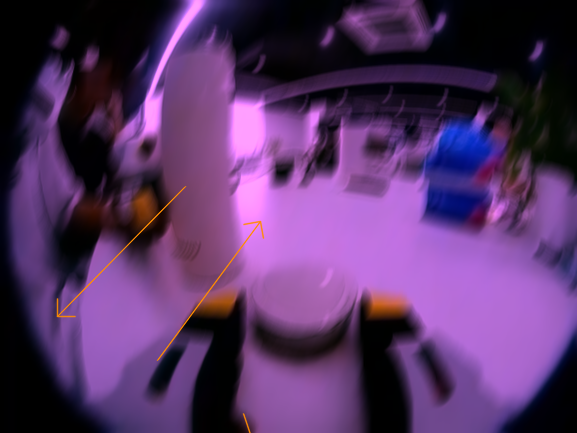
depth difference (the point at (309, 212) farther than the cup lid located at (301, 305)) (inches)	9
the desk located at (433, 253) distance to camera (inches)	7
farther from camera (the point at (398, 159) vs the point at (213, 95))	point at (398, 159)
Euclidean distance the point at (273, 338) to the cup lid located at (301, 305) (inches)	1
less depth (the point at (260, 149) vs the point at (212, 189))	point at (212, 189)
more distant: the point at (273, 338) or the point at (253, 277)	point at (253, 277)
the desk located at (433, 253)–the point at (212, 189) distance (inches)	9
